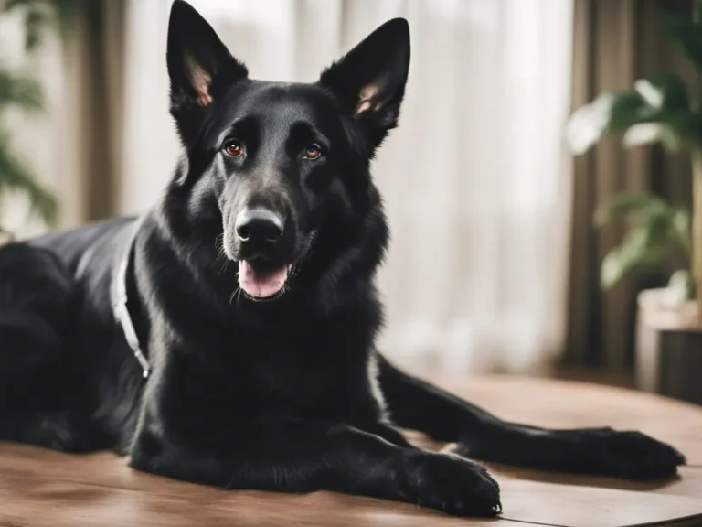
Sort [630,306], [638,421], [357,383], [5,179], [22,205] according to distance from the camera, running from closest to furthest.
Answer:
[357,383] < [638,421] < [5,179] < [22,205] < [630,306]

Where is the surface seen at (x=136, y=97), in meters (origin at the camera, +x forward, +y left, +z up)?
(3.69, 0.80, 0.62)

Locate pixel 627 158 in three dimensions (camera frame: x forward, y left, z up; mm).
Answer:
(4197, -1157, 438)

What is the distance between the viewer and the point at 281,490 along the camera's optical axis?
151 centimetres

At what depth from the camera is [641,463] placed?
1.64 meters

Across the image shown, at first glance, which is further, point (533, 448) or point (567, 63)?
point (567, 63)

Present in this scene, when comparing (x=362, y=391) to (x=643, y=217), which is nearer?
(x=362, y=391)

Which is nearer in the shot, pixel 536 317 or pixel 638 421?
pixel 638 421

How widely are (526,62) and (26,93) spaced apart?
2050 millimetres

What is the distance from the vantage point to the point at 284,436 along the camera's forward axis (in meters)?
1.55

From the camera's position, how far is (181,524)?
1367 millimetres

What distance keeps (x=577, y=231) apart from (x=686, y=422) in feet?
7.58

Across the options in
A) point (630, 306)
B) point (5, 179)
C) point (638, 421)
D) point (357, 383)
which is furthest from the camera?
point (630, 306)

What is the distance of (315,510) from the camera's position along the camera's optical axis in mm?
1428

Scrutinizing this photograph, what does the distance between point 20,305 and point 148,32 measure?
6.31 feet

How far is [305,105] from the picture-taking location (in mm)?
1610

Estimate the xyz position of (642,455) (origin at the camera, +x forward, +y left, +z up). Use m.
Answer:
(1.65, -0.48, -0.32)

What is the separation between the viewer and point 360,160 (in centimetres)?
169

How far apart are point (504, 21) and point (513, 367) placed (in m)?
1.45

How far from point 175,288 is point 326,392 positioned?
32 centimetres

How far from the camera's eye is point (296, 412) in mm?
1644

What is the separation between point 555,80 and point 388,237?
259cm

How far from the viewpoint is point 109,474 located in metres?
1.63
